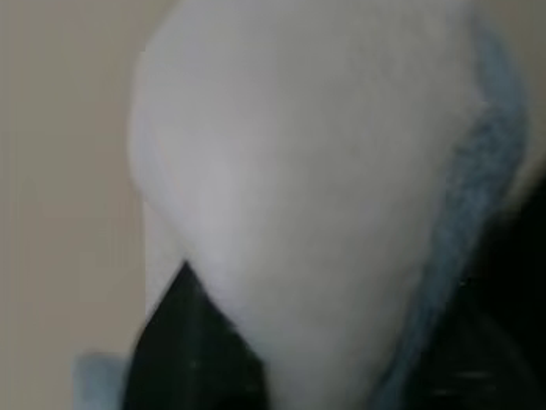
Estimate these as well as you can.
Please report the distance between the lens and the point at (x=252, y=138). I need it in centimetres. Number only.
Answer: 6.1
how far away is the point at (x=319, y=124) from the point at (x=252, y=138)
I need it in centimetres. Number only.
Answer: 0.7
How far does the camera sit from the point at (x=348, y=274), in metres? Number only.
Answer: 0.062
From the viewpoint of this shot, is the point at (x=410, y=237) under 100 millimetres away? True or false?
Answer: true
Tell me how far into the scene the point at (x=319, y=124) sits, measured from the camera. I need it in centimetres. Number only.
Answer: 6.1
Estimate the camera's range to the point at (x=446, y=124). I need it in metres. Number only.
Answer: 0.063
